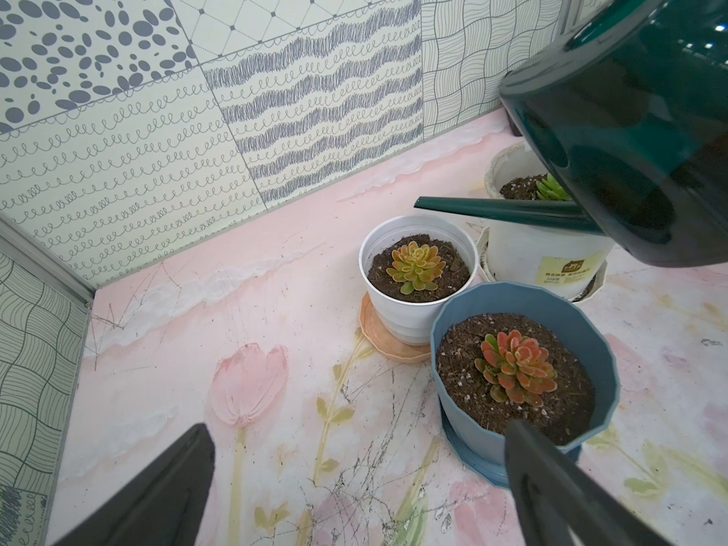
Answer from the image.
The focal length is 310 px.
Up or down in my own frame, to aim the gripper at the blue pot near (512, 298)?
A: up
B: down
B
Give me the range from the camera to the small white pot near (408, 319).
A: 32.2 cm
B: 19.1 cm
A
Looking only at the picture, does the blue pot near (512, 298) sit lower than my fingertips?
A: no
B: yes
A
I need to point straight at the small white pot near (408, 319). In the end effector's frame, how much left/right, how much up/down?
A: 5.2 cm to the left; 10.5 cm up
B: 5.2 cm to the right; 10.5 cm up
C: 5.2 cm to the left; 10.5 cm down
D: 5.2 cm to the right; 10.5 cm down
D
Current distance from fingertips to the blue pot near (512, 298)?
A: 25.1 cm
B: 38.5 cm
A
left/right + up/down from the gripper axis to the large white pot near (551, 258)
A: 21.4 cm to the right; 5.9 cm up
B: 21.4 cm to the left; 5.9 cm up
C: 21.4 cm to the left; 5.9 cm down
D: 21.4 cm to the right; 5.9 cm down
D
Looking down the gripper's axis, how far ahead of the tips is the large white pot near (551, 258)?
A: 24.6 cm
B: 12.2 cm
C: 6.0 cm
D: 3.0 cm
A
